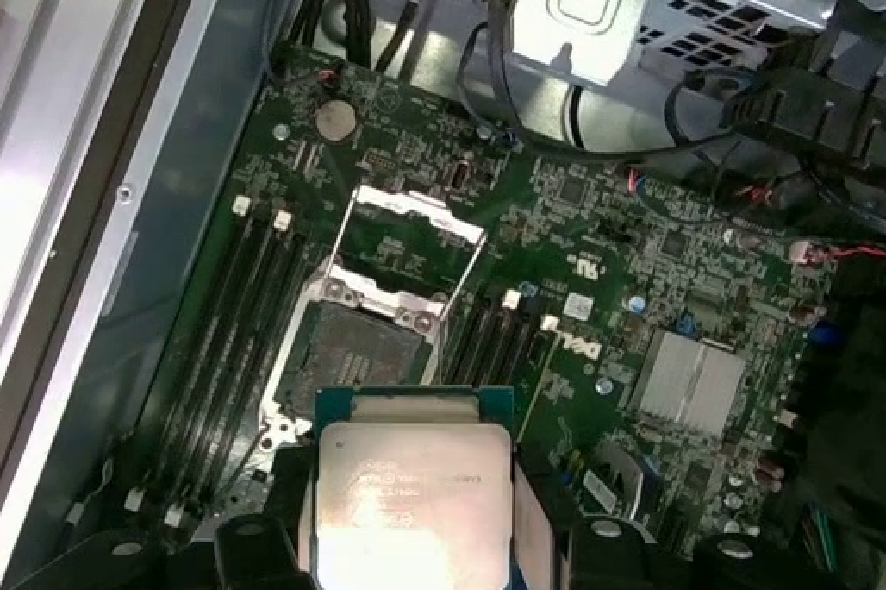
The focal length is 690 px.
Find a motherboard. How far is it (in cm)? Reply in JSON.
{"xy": [386, 244], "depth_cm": 33.9}
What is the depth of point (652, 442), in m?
0.341
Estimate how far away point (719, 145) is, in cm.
33.3
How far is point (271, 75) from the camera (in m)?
0.312
